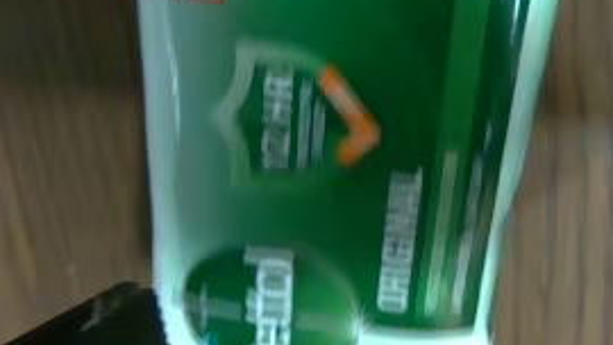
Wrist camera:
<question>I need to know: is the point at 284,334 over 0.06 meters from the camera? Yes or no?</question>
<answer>Yes.</answer>
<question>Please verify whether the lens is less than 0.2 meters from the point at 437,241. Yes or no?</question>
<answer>Yes.</answer>
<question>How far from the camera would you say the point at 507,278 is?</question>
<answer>Approximately 0.138 meters.</answer>
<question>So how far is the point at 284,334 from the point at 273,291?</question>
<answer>Approximately 0.008 meters.</answer>
